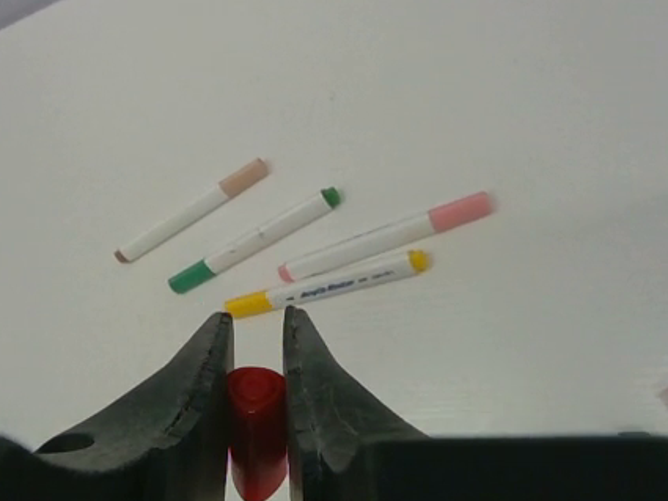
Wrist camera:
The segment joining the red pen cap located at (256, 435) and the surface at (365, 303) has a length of 22.0cm.
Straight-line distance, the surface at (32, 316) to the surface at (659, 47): 43.5cm.
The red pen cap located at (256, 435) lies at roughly 12.3cm from the camera.
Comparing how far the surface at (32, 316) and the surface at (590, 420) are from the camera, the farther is the surface at (32, 316).
